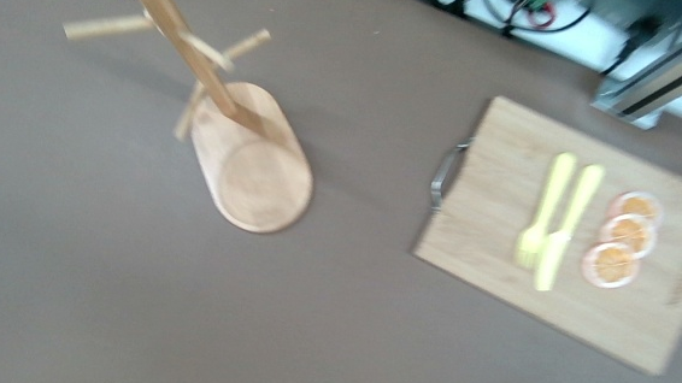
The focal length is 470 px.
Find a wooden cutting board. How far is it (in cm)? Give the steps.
Pixel: (631, 323)
Edges: (536, 316), (619, 151)
Span in the image = √((619 - 536)² + (316 - 151)²) = 185 px
Physical span ≈ 23.8 cm
Depth = focal length · physical span / span in the image = 470 · 23.8 / 185 = 60.5 cm
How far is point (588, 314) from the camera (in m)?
0.58
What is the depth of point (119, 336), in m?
0.65
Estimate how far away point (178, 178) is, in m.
0.66
